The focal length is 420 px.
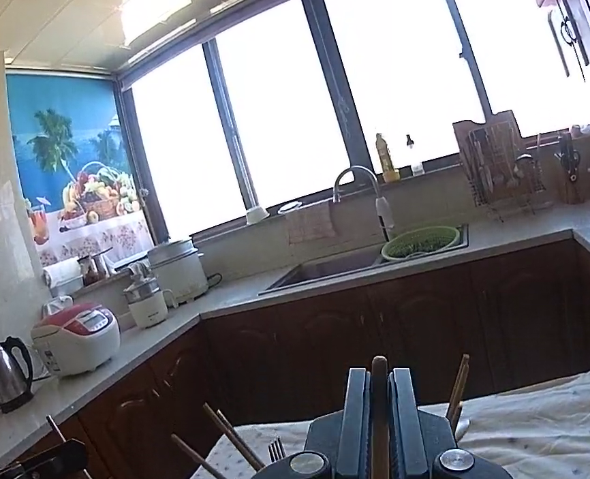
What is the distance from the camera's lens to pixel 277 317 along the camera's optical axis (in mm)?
1518

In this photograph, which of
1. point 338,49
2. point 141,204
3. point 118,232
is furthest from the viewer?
point 141,204

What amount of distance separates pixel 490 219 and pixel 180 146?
5.793ft

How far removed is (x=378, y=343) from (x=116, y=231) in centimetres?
160.2

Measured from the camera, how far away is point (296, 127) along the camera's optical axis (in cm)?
214.4

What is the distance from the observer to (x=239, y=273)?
2199 millimetres

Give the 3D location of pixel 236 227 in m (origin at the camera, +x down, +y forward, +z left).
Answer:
(-0.066, 2.212, 0.309)

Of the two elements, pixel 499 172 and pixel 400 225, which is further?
pixel 400 225

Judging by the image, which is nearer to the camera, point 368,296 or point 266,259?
point 368,296

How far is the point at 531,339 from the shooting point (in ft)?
3.86

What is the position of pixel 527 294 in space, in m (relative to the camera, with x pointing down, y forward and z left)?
(0.167, 1.159, -0.721)

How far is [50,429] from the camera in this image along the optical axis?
0.93 metres

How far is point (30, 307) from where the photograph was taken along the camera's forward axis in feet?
4.88

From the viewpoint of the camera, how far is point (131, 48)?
7.443 ft

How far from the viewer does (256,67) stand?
7.108 ft

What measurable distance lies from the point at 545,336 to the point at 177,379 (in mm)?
1299

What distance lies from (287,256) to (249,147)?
65.9 cm

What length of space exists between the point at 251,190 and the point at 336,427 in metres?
2.24

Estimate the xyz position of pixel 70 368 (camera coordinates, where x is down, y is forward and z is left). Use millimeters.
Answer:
(412, 1240, 786)

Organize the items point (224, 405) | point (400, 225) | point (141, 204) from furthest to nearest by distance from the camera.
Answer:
point (141, 204) → point (400, 225) → point (224, 405)

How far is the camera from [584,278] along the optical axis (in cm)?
101.0

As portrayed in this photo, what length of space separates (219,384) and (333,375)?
49.6cm

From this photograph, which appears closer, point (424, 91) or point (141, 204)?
point (424, 91)
